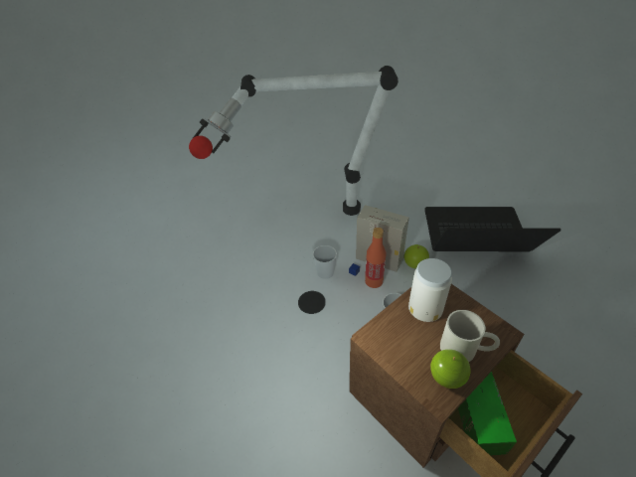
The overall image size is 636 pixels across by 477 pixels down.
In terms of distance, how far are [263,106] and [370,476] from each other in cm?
186.3

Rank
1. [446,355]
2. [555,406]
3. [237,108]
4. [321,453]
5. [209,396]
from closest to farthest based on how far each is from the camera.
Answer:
[446,355], [555,406], [321,453], [209,396], [237,108]

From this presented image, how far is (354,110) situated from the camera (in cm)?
221.2

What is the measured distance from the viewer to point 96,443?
1.064 meters

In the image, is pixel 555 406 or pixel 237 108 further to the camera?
pixel 237 108

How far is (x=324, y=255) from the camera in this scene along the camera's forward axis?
1.418 meters

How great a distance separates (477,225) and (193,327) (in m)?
1.052

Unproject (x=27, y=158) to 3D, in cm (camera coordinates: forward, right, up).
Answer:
(201.6, -138.9, 38.2)

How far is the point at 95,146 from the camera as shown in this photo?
2.066 metres

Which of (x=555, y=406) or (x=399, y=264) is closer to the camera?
(x=555, y=406)

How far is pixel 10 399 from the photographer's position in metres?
1.156

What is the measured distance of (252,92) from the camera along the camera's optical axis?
1.419 meters

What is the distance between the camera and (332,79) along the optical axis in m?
1.320

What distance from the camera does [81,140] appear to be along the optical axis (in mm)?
2112

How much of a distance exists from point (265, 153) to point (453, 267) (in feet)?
3.320

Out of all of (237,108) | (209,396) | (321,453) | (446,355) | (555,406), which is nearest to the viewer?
(446,355)

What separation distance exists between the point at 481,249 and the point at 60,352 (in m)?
1.380

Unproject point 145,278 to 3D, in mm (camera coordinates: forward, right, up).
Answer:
(1447, -591, -138)

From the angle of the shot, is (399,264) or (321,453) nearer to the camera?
(321,453)

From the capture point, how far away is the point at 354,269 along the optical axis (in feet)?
4.596

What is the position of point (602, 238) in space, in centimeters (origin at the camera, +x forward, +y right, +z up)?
(149.4, 100.8, 0.2)

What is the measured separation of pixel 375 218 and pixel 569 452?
0.781m

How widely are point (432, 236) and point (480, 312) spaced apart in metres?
0.568
